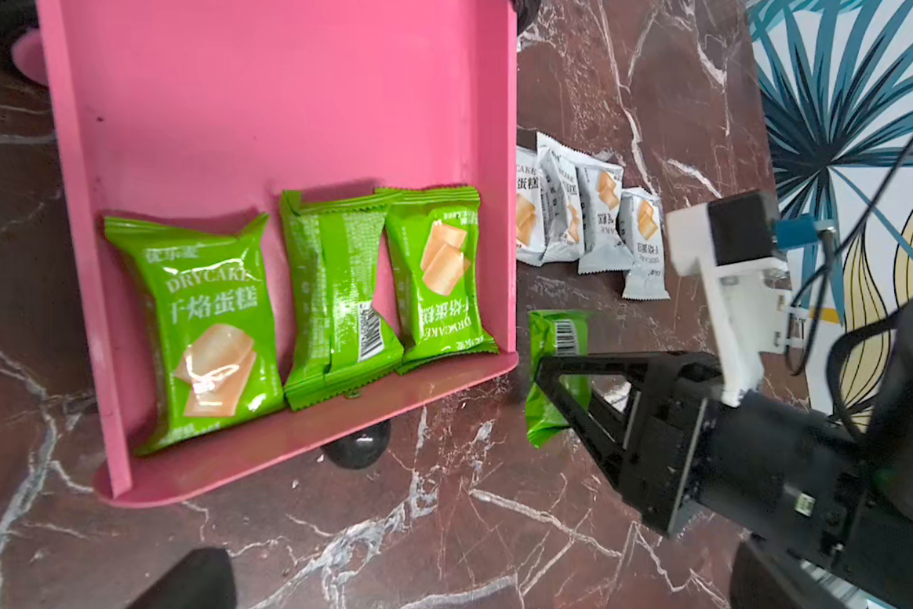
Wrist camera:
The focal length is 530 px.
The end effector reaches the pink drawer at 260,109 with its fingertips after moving 0.083 m left, 0.048 m up and 0.142 m forward.
